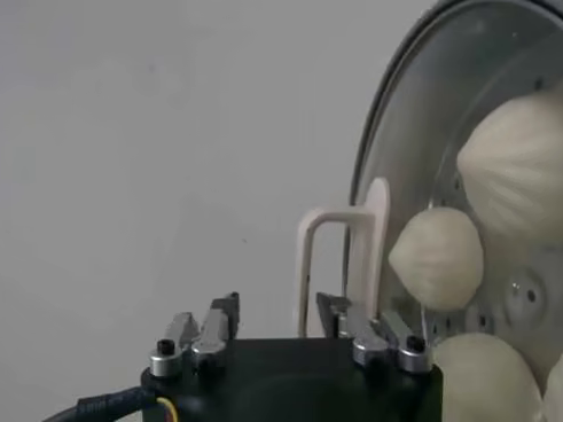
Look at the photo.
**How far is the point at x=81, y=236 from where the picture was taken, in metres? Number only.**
0.519

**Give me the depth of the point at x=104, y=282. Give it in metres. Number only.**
0.534

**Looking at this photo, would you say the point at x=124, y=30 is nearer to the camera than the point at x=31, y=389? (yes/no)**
yes

